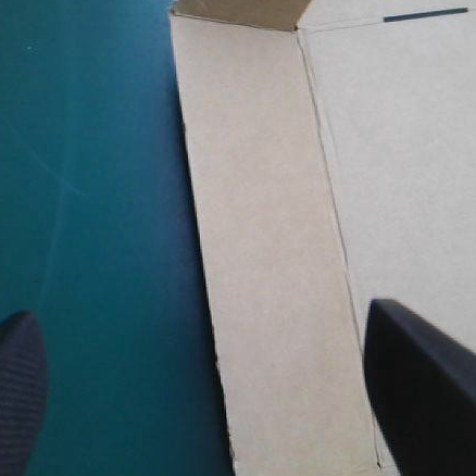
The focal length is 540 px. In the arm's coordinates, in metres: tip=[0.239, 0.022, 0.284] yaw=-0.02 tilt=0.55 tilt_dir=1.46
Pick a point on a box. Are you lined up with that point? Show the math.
Box: at (366, 108)
Spot straight below the gripper: (186, 319)
Error right in the image ≈ 0.126 m
Error up in the image ≈ 0.137 m
Image right, in the arm's axes = (cos(yaw), sin(yaw)) = (cos(-0.02), sin(-0.02)) = (1.000, -0.020)
Image up, in the arm's axes = (-sin(yaw), cos(yaw)) = (0.020, 1.000)
Move = error right * image right + error up * image up = 0.126 * (1.000, -0.020) + 0.137 * (0.020, 1.000) = (0.129, 0.134) m
Goal = tip + move = (0.239, 0.022) + (0.129, 0.134) = (0.368, 0.156) m
Distance to move = sqrt(0.129^2 + 0.134^2) = 0.186 m
Lined up (within 0.02 m)? 0.186 >= 0.02, so no
